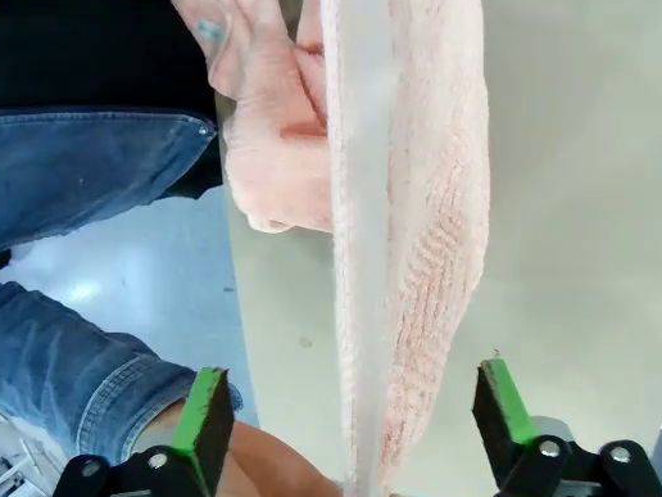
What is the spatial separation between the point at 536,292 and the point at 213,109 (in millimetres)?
454

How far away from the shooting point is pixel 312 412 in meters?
0.669

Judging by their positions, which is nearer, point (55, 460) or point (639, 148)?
point (639, 148)

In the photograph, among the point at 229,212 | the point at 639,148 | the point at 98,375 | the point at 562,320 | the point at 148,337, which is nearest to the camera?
the point at 98,375

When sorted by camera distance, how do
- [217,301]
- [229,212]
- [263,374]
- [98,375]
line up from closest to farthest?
1. [98,375]
2. [229,212]
3. [263,374]
4. [217,301]

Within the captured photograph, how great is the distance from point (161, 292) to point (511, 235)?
1805 millimetres

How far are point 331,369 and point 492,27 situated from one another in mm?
474

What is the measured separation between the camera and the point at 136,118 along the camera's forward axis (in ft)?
1.383

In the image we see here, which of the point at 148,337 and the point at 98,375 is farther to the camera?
the point at 148,337

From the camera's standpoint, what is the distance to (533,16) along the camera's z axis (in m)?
0.401

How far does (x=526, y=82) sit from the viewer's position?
42.6 cm

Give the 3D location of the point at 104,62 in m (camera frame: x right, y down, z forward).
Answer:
(-0.221, -0.179, 0.390)

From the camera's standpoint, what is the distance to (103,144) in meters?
0.400

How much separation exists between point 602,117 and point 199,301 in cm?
175.9

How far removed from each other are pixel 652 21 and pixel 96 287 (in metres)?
2.448

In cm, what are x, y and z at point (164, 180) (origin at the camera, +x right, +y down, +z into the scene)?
(-19.5, -7.9, 51.9)

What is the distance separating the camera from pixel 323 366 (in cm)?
63.3

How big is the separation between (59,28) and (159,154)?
180 millimetres

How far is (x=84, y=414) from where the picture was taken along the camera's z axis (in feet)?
0.852

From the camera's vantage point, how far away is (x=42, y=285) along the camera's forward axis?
8.069ft

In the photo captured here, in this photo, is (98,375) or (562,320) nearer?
(98,375)

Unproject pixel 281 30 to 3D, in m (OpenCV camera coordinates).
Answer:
(-0.056, -0.237, 0.468)

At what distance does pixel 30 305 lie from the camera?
32.5cm
